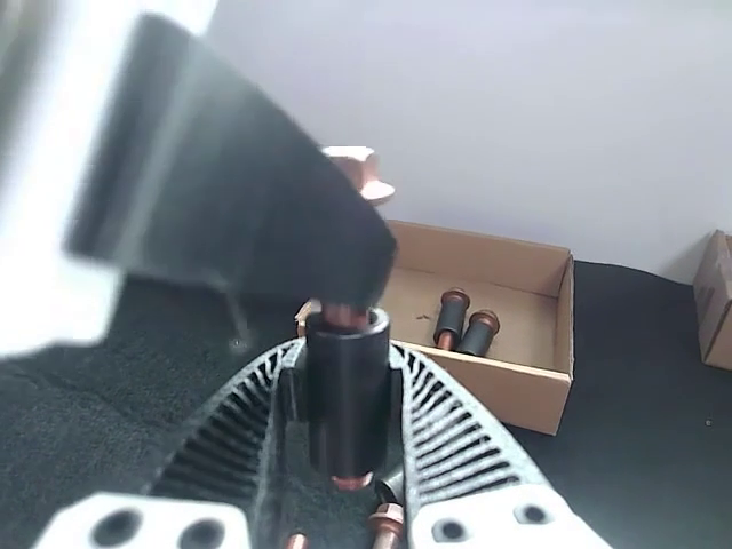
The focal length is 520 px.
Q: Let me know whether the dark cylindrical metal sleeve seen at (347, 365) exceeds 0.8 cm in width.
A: Yes.
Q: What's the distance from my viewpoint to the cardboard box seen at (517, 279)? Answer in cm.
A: 40.5 cm or so.
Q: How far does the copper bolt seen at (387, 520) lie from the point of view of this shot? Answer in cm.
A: Estimated at 23.3 cm.
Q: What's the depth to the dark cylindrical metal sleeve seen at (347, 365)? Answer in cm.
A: The depth is 11.4 cm.
